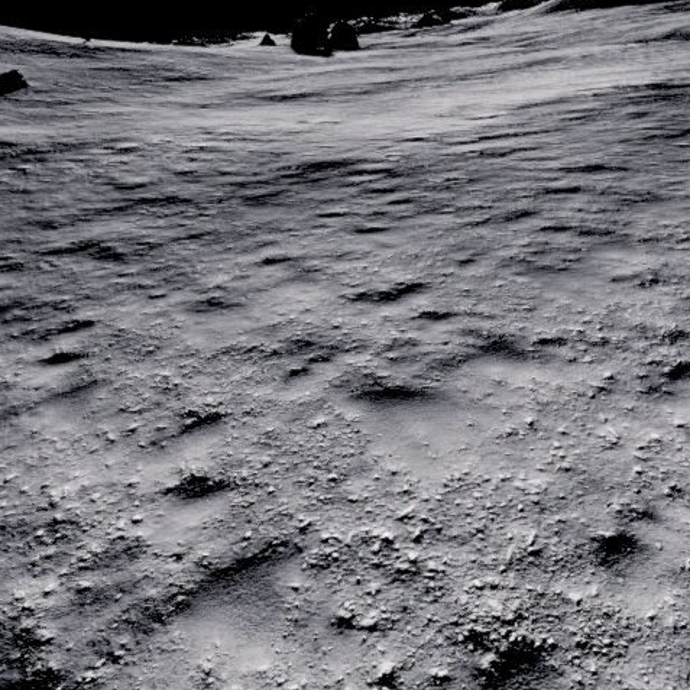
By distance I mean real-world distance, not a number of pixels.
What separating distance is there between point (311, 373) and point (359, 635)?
339cm

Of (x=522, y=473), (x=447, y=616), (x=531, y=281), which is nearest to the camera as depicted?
(x=447, y=616)

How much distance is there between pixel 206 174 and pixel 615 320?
47.5 ft

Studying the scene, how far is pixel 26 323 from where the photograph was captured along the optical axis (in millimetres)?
8705

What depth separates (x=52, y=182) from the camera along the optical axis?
17059mm

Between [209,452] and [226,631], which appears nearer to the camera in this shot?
[226,631]

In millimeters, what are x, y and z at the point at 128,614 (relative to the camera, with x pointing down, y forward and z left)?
(2196, 3862, 1754)

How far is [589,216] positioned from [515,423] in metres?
6.80

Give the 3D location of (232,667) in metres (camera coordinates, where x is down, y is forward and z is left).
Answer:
(2.35, 3.39, 0.81)

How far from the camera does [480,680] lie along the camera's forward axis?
10.0 ft

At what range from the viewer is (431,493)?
4.37 metres

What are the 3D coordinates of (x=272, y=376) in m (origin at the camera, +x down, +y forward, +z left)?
(0.43, 6.33, 0.95)

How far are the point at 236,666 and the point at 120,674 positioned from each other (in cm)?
87

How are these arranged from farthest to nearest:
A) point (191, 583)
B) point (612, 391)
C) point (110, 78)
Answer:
point (110, 78)
point (612, 391)
point (191, 583)

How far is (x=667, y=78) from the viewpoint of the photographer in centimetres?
2424

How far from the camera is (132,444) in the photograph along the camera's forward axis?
5.59m

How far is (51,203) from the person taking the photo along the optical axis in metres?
15.1

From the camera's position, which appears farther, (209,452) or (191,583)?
(209,452)

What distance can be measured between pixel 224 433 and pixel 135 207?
36.3 ft

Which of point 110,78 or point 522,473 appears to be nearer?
point 522,473

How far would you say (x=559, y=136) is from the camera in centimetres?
1594

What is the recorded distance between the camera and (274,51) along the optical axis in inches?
3164

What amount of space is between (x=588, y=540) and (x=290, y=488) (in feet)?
9.08
